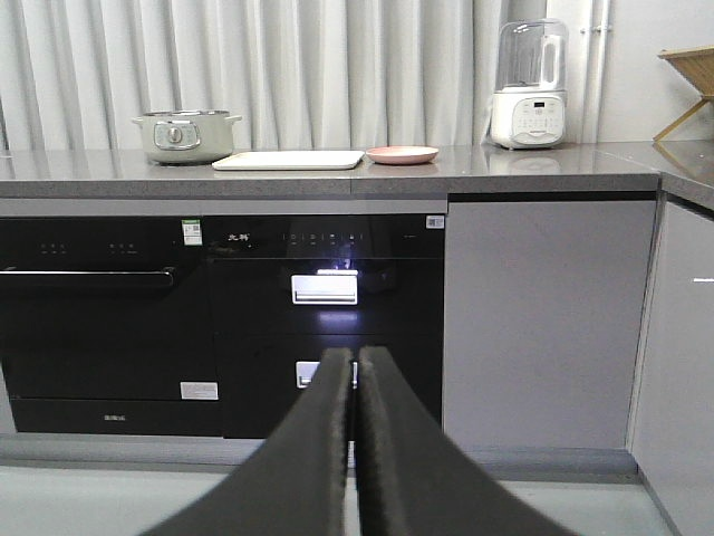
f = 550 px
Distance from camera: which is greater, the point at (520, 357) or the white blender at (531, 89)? the white blender at (531, 89)
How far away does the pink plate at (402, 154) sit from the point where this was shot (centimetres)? about 153 centimeters
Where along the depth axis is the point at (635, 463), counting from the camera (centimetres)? about 147 centimeters
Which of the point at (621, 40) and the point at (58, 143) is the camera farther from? the point at (58, 143)
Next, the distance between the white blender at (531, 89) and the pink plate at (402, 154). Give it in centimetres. about 45 centimeters
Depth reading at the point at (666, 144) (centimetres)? about 167 centimeters
